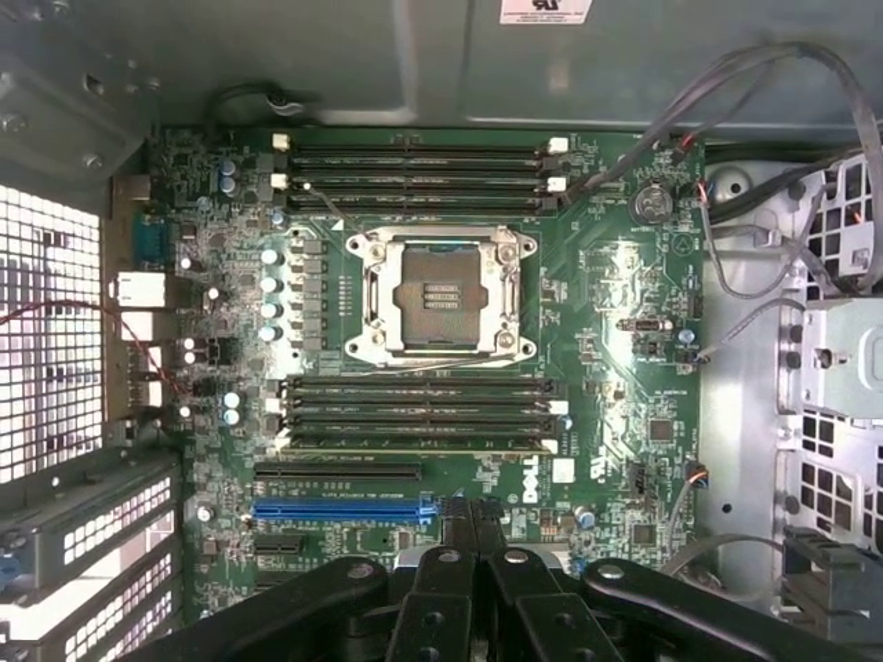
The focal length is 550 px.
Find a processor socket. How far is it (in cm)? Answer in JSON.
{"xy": [439, 283], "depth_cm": 29.4}
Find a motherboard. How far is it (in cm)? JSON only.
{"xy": [411, 331], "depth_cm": 29.5}
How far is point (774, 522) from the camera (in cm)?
31.8
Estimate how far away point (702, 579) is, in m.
0.302
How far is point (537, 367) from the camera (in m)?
0.299
